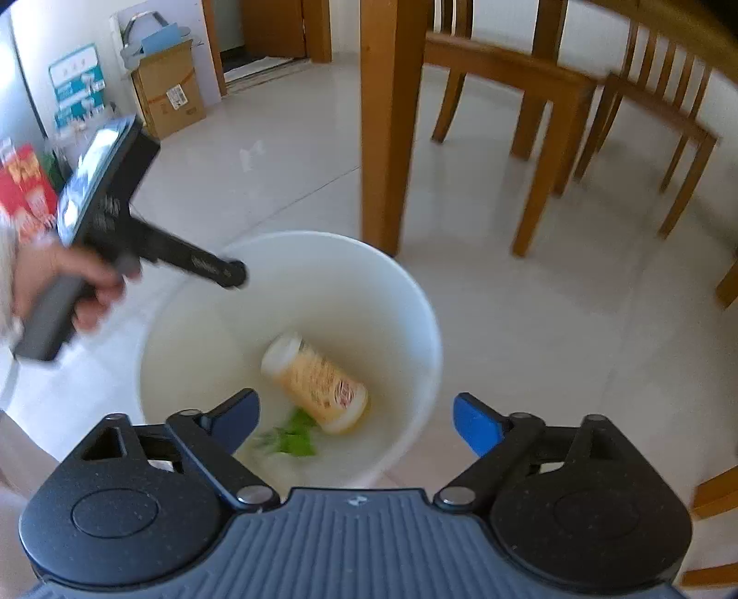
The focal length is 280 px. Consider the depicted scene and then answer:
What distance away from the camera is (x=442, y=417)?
330mm

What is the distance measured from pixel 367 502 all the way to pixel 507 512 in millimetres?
32

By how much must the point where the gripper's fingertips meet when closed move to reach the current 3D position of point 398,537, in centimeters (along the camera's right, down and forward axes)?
(0.5, 0.9, -8.8)

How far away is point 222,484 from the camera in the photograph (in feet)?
0.170

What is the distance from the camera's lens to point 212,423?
8.4cm

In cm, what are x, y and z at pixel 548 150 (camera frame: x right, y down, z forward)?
(24.3, -20.5, 28.6)

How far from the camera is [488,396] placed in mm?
324

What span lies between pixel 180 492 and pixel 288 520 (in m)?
0.028

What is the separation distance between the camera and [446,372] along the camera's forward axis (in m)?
0.370

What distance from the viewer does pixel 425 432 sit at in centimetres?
32.6

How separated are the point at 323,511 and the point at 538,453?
69mm

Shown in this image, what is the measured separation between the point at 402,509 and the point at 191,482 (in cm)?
5.2

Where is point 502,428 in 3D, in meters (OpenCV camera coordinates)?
(0.048, 0.044, 0.085)

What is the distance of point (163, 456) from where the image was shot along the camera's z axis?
0.067 metres

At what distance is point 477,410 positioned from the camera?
4.06 inches

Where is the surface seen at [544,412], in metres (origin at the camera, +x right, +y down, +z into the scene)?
(0.215, 0.133, 0.279)

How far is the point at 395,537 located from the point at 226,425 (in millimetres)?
79

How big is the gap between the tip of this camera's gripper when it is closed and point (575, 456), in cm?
9.4

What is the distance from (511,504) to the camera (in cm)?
4.6

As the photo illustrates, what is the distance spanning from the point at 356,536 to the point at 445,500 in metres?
0.022
